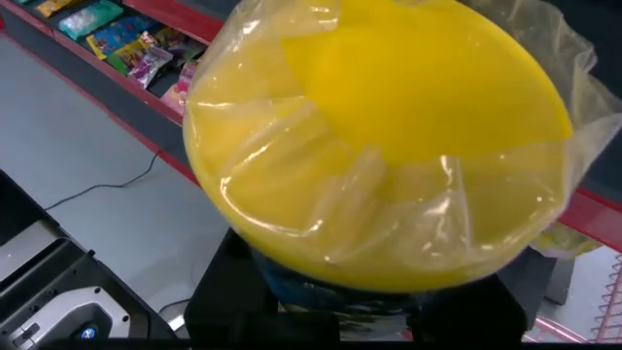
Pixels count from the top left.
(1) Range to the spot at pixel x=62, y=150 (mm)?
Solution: I'd estimate 1552 mm.
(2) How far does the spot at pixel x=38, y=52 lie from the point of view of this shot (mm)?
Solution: Maybe 1765 mm.
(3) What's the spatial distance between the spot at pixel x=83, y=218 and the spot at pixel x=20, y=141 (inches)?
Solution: ~24.2 in
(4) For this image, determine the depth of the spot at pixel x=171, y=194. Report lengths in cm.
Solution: The depth is 138.2 cm.
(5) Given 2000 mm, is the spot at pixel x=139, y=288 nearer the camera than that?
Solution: Yes
